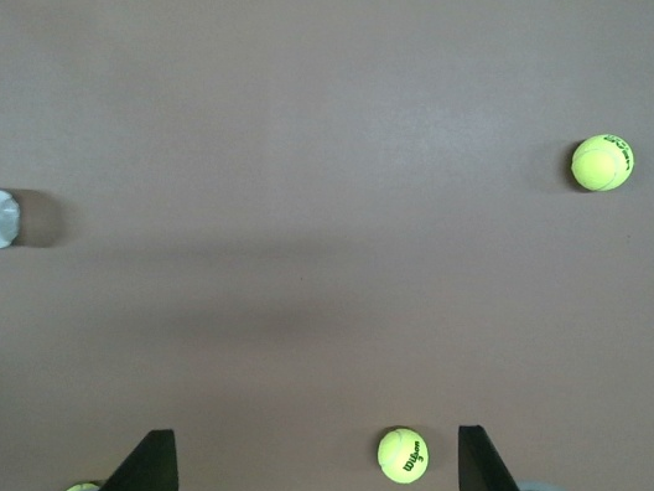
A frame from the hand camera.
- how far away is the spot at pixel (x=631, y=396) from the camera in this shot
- roughly 633 mm
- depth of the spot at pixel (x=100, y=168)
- roughly 641 mm
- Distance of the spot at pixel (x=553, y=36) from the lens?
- roughly 574 mm
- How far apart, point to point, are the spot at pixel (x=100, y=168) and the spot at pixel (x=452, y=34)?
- roughly 479 mm
